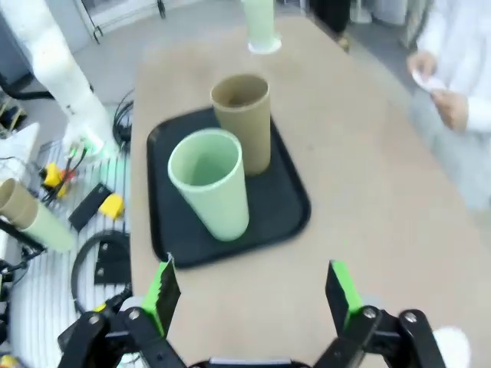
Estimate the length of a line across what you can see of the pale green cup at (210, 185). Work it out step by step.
Actual size ≈ 7.9 cm
Edges: (177, 189), (244, 181)
Size in the image = √((244 - 177)² + (189 - 181)²) = 67 px
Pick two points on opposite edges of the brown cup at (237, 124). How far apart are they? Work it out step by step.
Actual size ≈ 7.0 cm
Edges: (221, 126), (269, 123)
Size in the image = √((269 - 221)² + (126 - 123)²) = 48 px
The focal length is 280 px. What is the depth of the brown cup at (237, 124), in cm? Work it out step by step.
Depth = focal length · actual size / size in the image = 280 · 7.0 / 48 = 40.8 cm
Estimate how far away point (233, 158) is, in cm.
35.1
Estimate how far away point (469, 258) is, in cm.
35.2
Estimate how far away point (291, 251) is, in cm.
41.0
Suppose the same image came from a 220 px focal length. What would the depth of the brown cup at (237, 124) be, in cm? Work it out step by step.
Depth = focal length · actual size / size in the image = 220 · 7.0 / 48 = 32.1 cm
